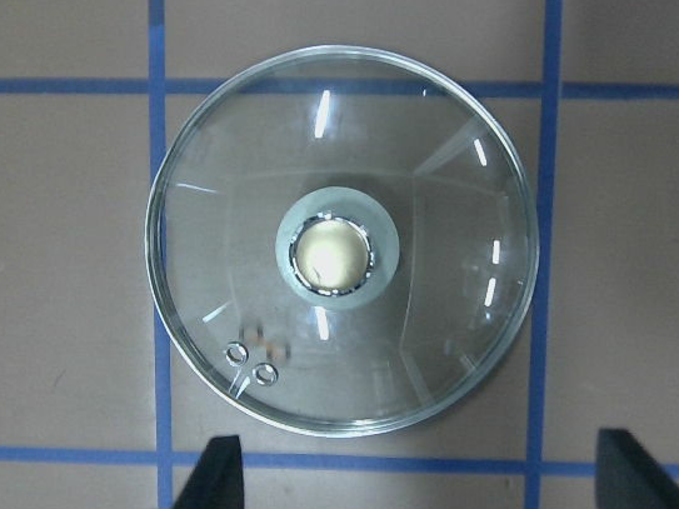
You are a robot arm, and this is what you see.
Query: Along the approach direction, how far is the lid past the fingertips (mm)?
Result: 190 millimeters
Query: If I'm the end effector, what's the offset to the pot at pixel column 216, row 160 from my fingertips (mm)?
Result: left: 104 millimeters, up: 82 millimeters and forward: 192 millimeters
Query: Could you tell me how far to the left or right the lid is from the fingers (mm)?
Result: left: 8 millimeters
